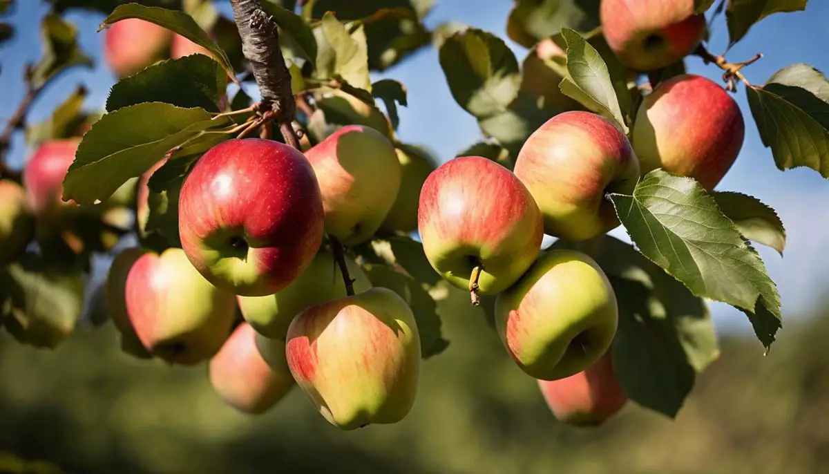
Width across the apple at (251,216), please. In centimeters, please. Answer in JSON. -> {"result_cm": 7.4}
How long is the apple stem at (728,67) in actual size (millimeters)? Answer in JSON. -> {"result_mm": 36}
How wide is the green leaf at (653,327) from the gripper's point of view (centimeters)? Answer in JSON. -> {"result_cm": 6.0}
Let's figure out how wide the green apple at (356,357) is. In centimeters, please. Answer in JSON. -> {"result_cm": 6.6}
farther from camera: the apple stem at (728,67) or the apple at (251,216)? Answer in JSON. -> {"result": "apple stem"}
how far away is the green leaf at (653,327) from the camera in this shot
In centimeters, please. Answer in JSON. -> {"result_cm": 72.3}
